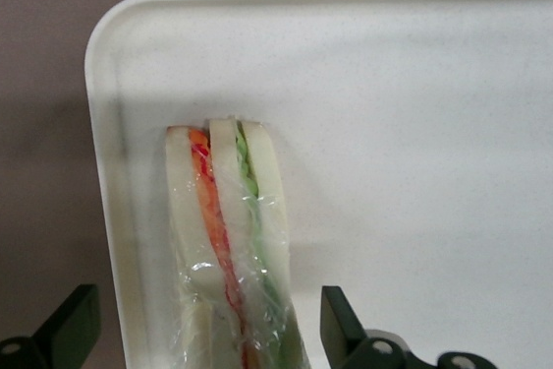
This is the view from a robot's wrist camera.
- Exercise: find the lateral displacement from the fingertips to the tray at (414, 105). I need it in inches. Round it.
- 4 in right.
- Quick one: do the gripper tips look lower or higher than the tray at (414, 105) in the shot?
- Lower.
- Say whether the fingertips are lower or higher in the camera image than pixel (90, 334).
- Higher.
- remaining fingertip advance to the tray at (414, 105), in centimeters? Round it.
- 4 cm.
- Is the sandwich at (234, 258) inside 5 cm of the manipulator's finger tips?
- Yes.
